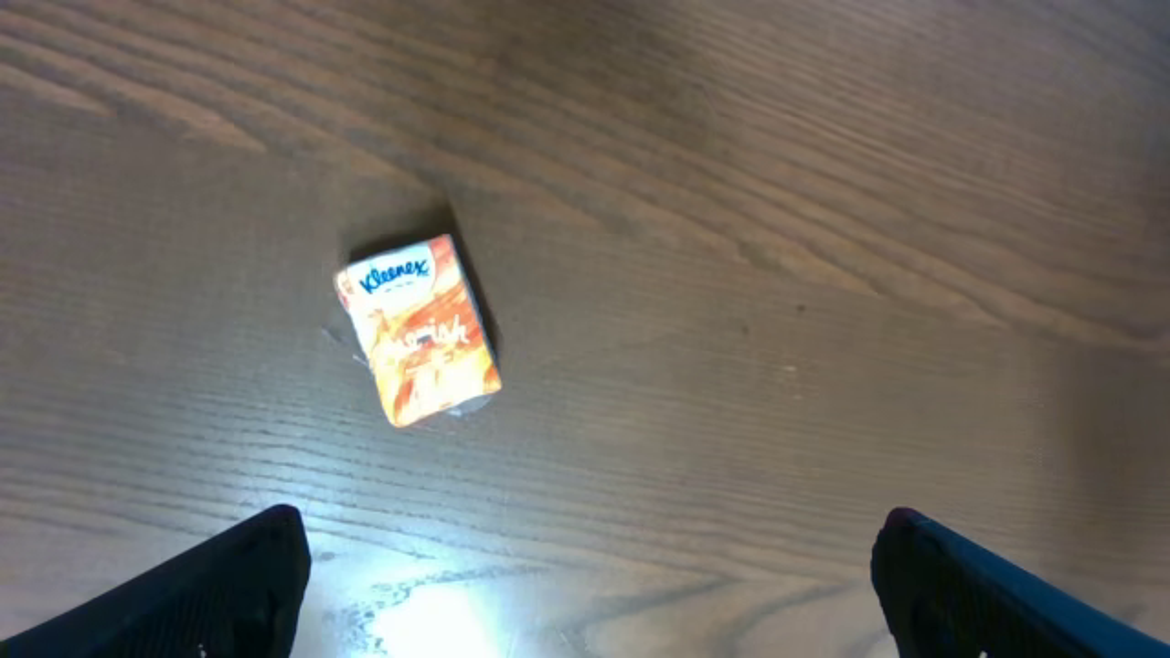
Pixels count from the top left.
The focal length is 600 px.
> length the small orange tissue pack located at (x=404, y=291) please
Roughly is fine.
7 centimeters
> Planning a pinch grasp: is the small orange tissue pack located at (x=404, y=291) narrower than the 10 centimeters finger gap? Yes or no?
Yes
